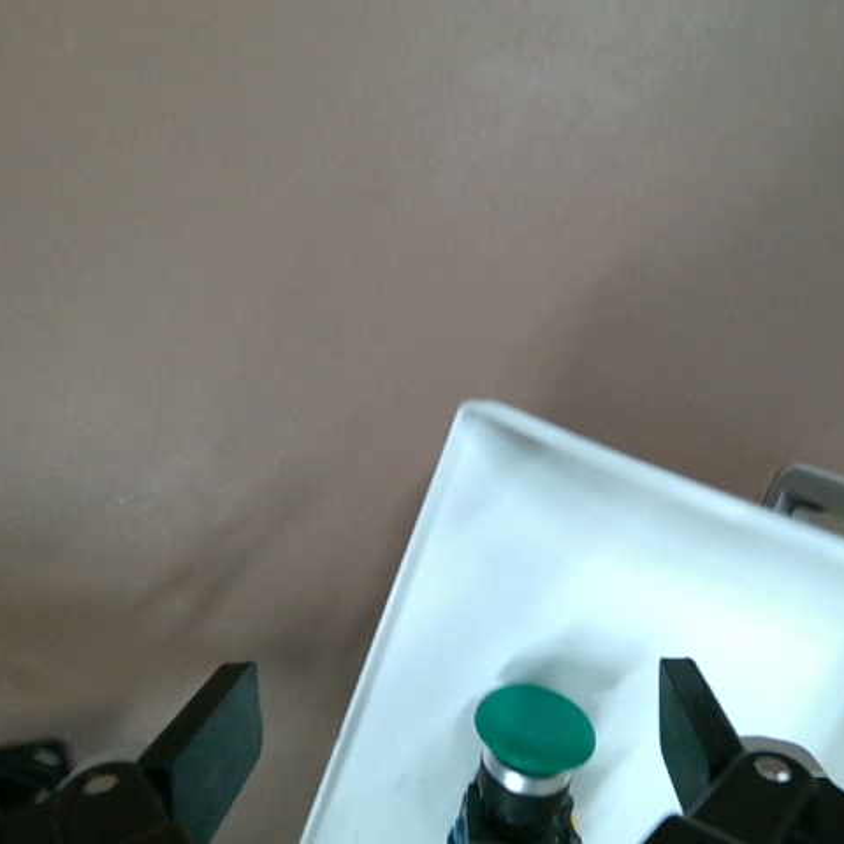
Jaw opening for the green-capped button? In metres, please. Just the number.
0.035
